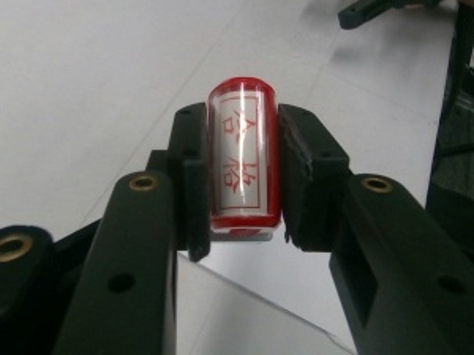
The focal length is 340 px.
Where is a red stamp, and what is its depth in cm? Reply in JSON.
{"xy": [244, 156], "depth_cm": 10.1}
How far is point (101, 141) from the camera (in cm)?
23.7
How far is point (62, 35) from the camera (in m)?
0.28
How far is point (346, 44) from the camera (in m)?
0.32
